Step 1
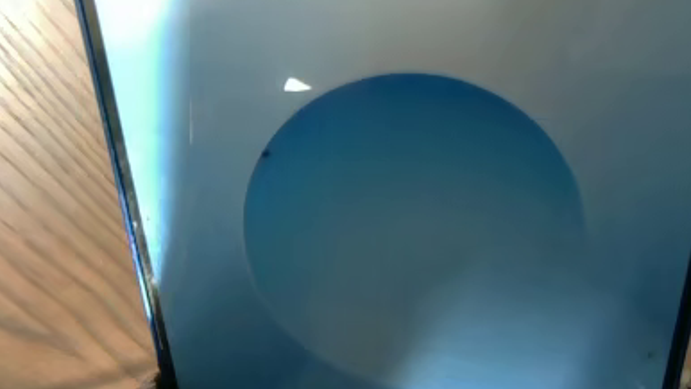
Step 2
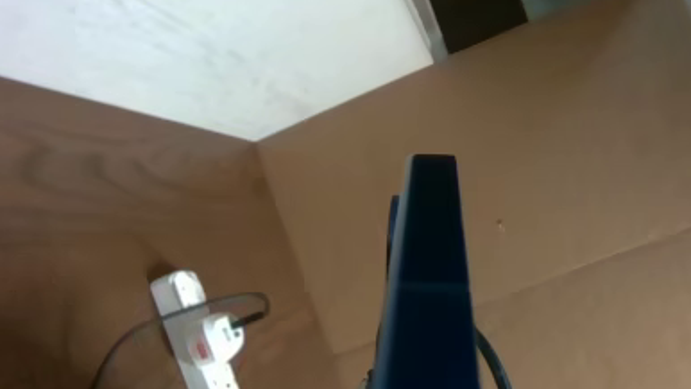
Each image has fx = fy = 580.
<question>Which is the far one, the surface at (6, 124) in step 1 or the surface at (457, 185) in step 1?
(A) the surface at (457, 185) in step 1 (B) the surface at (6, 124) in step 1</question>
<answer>B</answer>
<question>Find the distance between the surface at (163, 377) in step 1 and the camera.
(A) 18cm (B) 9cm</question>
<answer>B</answer>
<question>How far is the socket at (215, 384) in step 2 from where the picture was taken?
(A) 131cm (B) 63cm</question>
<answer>B</answer>
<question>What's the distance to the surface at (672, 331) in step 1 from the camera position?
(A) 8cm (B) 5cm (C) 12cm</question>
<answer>A</answer>
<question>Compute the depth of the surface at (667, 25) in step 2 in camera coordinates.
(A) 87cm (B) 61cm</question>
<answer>A</answer>
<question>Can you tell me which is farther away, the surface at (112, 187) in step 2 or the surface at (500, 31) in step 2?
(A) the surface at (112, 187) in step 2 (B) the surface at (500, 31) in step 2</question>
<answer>B</answer>
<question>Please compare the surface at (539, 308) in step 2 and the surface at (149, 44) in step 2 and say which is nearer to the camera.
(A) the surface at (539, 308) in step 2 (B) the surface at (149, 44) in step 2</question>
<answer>B</answer>
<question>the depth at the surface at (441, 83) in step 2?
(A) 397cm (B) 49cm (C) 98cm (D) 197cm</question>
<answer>C</answer>
